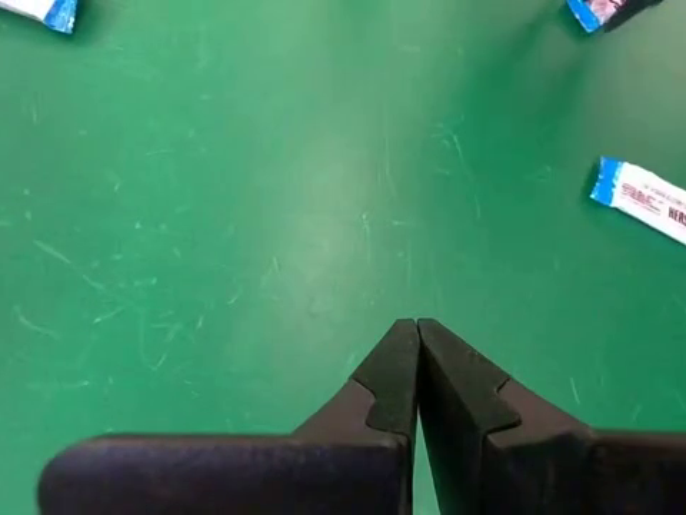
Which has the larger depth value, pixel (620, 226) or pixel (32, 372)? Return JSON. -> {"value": "pixel (620, 226)"}
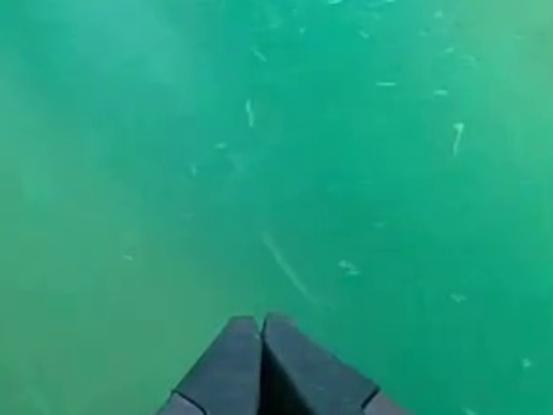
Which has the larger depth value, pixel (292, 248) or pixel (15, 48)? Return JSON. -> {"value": "pixel (15, 48)"}
